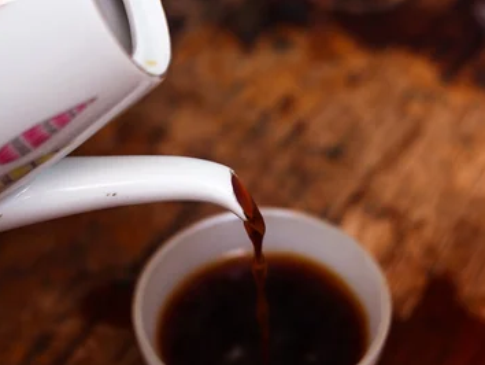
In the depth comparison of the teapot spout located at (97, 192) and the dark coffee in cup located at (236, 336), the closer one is the teapot spout.
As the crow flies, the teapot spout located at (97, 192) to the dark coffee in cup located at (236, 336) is 10.7 centimetres.
